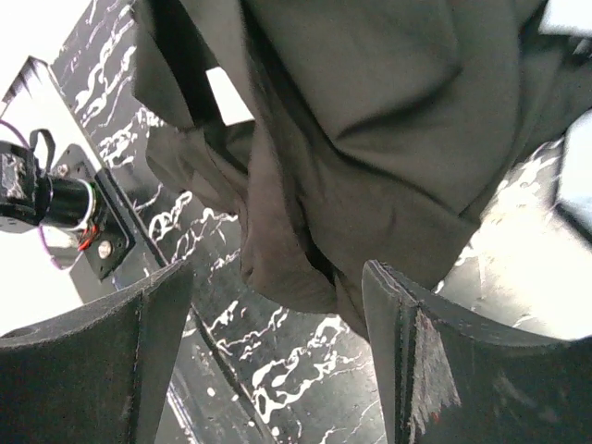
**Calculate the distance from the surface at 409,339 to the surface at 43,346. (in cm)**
I'd say 7.7 centimetres.

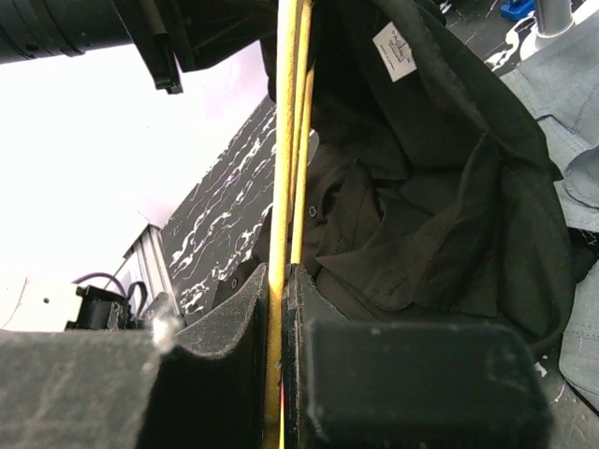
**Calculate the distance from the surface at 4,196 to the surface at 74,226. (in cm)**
I'd say 11.9 centimetres.

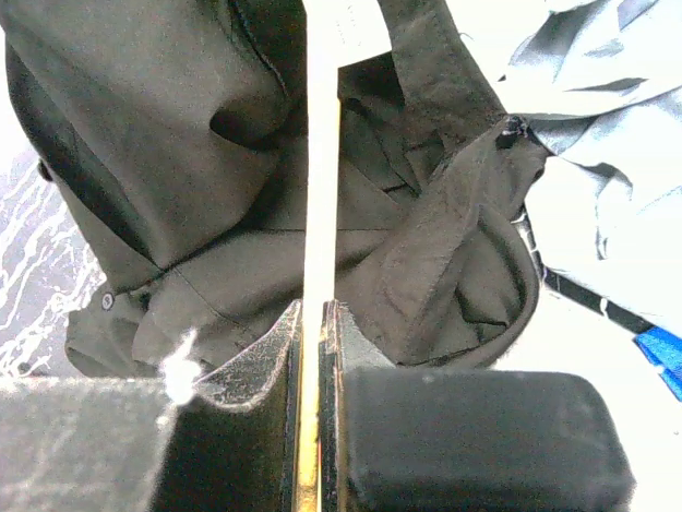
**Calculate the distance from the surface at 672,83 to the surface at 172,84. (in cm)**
I'd say 25.7 centimetres.

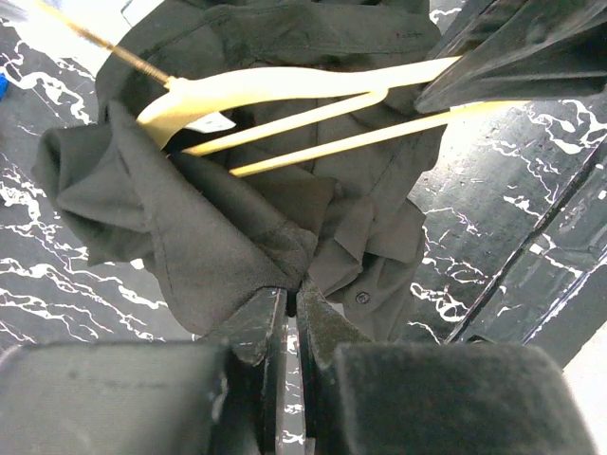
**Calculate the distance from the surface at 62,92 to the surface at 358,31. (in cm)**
I'd say 31.2 centimetres.

